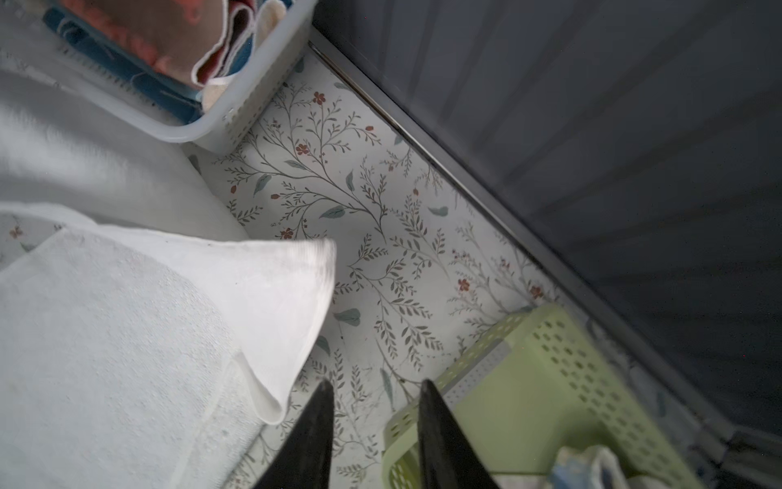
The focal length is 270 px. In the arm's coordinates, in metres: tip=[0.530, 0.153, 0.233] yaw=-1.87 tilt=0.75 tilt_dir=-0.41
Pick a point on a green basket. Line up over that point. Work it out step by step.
Green basket: pixel (529, 381)
Going straight down, the gripper lands at: (354, 344)
Error right in the picture ~ 0.199 m
Error up in the picture ~ -0.039 m
Picture right, in the arm's axes = (cos(yaw), sin(yaw)) = (cos(-1.87), sin(-1.87)) = (-0.295, -0.956)
Picture up, in the arm's axes = (-sin(yaw), cos(yaw)) = (0.956, -0.295)
Move = error right * picture right + error up * picture up = 0.199 * (-0.295, -0.956) + (-0.039) * (0.956, -0.295) = (-0.096, -0.179) m
New position = tip + move = (0.530, 0.153) + (-0.096, -0.179) = (0.434, -0.026) m
Length of the move = sqrt((-0.096)**2 + (-0.179)**2) = 0.203 m
Lined up to begin with (within 0.02 m)? 0.203 >= 0.02, so no
